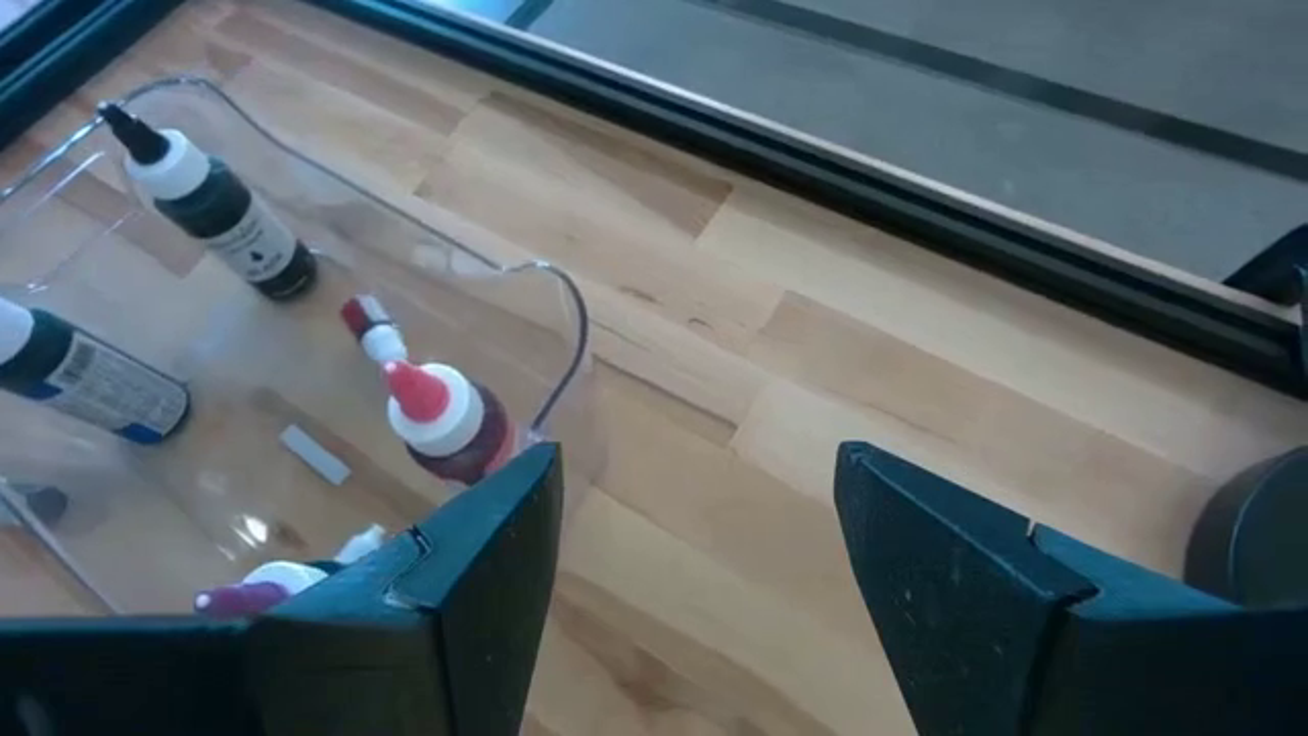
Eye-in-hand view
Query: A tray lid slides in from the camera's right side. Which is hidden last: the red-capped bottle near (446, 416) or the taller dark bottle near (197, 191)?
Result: the taller dark bottle
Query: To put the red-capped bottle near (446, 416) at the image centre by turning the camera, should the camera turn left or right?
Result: left
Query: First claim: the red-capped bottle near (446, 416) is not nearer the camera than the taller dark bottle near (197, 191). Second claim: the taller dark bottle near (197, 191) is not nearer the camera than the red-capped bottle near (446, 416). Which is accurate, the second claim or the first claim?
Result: the second claim
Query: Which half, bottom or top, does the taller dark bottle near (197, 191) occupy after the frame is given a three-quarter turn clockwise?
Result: bottom
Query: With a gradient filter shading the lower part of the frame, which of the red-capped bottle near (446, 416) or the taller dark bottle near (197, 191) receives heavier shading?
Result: the red-capped bottle
